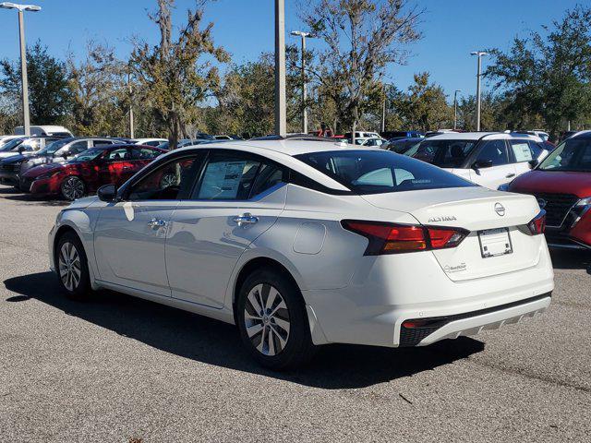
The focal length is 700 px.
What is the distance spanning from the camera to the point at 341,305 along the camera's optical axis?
170 inches

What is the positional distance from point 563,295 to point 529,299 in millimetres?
2761

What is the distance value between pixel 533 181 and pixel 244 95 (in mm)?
13691

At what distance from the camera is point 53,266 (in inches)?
285

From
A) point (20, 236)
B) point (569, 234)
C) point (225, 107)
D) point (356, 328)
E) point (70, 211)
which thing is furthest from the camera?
point (225, 107)

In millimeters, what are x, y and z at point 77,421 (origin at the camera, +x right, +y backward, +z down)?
(-1249, -3996, 1143)

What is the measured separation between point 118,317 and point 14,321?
0.90m

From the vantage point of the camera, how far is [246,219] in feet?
16.2

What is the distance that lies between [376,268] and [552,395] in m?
1.37

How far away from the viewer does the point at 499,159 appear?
12.4m

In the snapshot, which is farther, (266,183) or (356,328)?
(266,183)

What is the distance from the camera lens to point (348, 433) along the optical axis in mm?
3783

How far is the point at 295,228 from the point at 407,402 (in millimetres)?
1301

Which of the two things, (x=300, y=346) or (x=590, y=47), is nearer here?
(x=300, y=346)

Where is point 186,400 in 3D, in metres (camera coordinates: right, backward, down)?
(-0.67, -4.30, 1.10)

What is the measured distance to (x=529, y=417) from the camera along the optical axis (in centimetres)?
397

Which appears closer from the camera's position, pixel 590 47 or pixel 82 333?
pixel 82 333

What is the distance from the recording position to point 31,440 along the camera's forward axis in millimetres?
3764

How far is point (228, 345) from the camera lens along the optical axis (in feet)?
18.0

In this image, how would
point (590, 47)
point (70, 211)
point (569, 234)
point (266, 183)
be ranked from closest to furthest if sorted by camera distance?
point (266, 183)
point (70, 211)
point (569, 234)
point (590, 47)

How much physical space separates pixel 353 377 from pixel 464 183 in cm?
166

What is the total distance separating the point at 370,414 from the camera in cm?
404

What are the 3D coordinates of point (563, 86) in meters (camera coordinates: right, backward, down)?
(12.16, -31.67, -6.13)
